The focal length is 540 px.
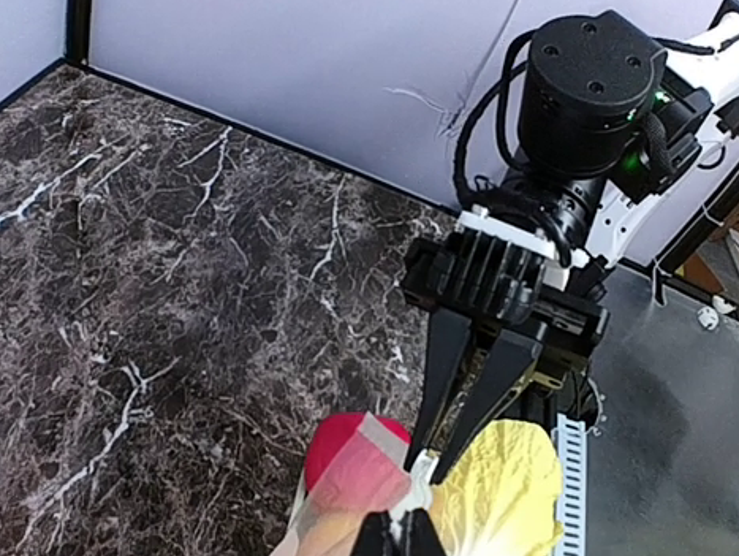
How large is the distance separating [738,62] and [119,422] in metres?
0.59

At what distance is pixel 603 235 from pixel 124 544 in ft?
1.70

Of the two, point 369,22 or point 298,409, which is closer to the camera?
point 298,409

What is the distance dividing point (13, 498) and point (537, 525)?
1.299 feet

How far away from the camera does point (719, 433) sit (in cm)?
64.0

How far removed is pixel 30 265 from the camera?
0.48 meters

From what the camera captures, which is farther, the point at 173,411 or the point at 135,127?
the point at 135,127

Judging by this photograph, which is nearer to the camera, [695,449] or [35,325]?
[35,325]

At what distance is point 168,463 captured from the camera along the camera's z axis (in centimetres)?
41.9

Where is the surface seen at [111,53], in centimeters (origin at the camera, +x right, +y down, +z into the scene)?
(-41.6, -35.2, 75.0)

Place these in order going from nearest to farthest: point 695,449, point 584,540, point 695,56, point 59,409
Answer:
point 695,56 → point 59,409 → point 584,540 → point 695,449

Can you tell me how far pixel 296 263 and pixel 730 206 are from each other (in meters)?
0.63

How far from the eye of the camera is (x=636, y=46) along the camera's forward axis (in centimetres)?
21.5

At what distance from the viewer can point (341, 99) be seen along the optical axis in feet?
2.42

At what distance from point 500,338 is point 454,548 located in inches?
5.91

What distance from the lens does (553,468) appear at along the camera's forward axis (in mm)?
349

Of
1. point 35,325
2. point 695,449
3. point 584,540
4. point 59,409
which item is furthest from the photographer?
point 695,449

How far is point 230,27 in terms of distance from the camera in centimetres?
68.8

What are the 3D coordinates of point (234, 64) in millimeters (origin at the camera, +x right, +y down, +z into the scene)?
(-197, -306, 728)

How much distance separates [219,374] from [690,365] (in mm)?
660

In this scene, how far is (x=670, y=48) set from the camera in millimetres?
328

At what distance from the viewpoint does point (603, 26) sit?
221 millimetres

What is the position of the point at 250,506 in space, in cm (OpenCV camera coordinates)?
(-9.9, 19.1, 42.1)
